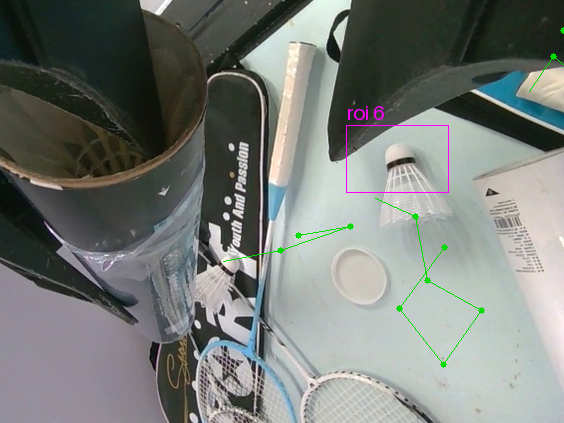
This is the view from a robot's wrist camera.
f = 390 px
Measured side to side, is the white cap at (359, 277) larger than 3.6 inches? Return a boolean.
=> False
